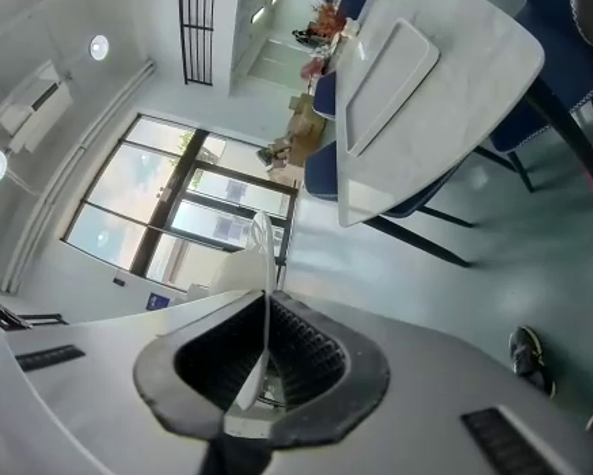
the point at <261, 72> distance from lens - 4.67 m
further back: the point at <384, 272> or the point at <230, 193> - The point at <230, 193>
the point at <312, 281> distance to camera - 2.66 m
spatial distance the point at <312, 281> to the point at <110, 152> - 5.07 m
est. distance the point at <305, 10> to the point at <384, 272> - 6.85 m
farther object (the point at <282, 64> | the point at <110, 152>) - The point at <282, 64>
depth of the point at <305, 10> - 3.63 m
